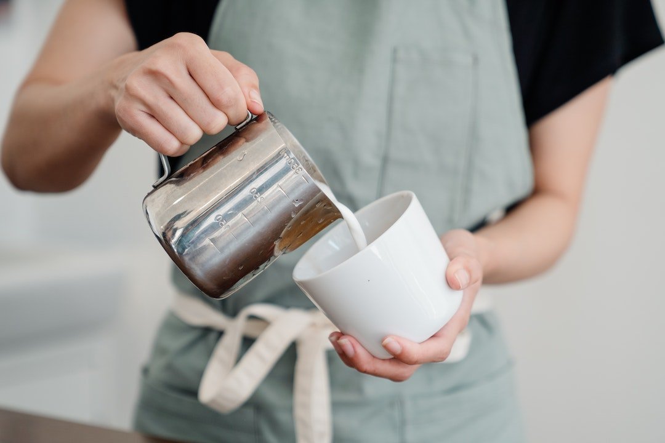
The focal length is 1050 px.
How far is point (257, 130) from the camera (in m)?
0.560
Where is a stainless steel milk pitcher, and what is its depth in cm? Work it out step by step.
Position in the image: (239, 207)
Endpoints: (168, 253), (309, 157)
Size in the image = sqrt((309 - 168)**2 + (253 - 157)**2) = 171 px
Physical size ~ 9.0 cm
Depth = focal length * physical size / size in the image = 1050 * 9.0 / 171 = 55.3 cm
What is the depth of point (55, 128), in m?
0.673
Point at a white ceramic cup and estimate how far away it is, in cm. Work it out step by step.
Position in the image: (381, 275)
Endpoints: (293, 273), (460, 291)
Size in the image = sqrt((460 - 293)**2 + (291 - 273)**2) = 168 px
Physical size ~ 9.1 cm
Depth = focal length * physical size / size in the image = 1050 * 9.1 / 168 = 56.9 cm
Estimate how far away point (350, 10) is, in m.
0.734
